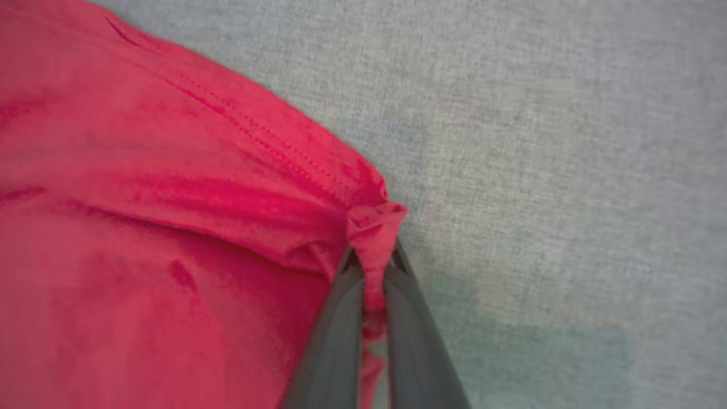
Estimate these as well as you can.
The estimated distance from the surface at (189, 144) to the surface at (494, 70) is 10.7 cm.
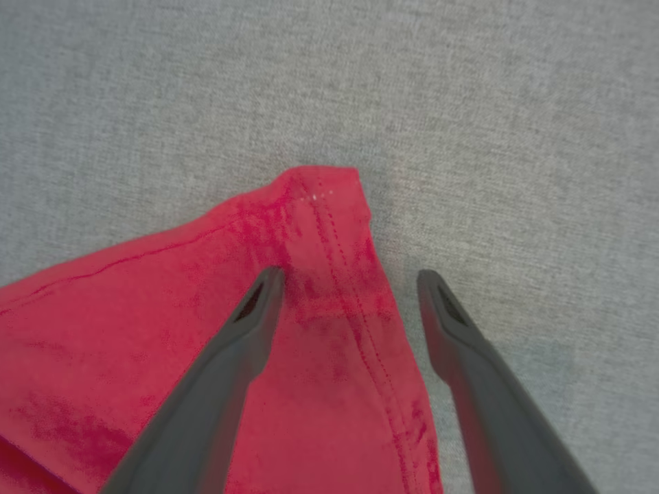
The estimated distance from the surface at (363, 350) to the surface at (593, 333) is 8.6 cm.
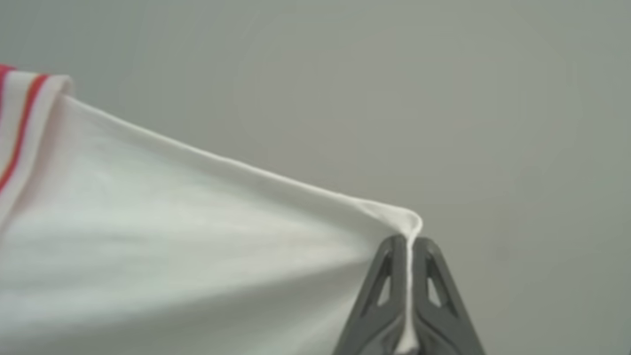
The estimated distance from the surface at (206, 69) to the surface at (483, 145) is 32.0 cm.
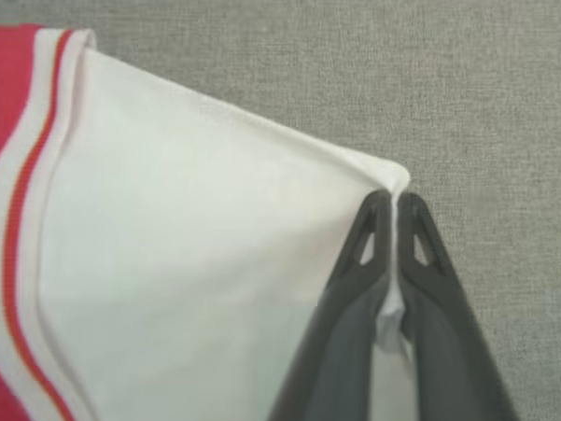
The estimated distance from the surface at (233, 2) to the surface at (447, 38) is 9.5 cm.
